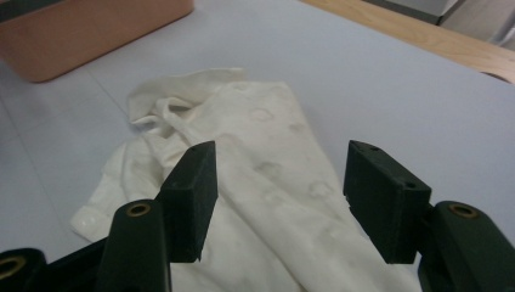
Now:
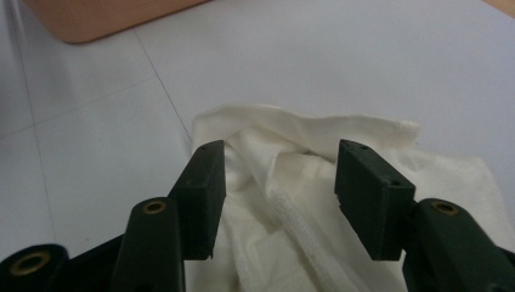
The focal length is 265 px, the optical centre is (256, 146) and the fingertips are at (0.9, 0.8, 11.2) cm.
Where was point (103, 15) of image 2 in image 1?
[60, 58]
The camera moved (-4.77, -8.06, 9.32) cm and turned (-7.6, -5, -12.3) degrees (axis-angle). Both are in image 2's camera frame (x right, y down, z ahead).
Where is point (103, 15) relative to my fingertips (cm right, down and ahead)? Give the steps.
Same point in image 1: (60, 58)
Lens distortion: small
Without the rotation = (60, 58) rotated by (7.6, 5, 12.3) degrees = (109, -15)
Shift in y = -15 − 15 = -30 px
Pixels from centre = -15 − 146 = -161 px
Depth = (focal length × move down − pixels from centre × move ahead) / shift = (265 × (-8.06) − (-161) × 9.32) / (-30) = (-2135.9 − (-1500.52)) / (-30) = -635.38 / (-30) = 21.2 cm
Right of the camera ≈ -12.3 cm
Down from the camera ≈ -10.6 cm
Offset = (right, down, depth) − fingertips = (-12.3, -10.6, 21.2) − (0.9, 0.8, 11.2) = (-13.2, -11.4, 10.0) cm
Between the fingers? no
